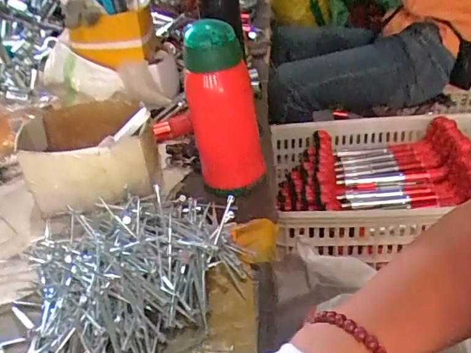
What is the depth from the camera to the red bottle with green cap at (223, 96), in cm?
54.7
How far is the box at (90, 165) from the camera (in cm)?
61.4
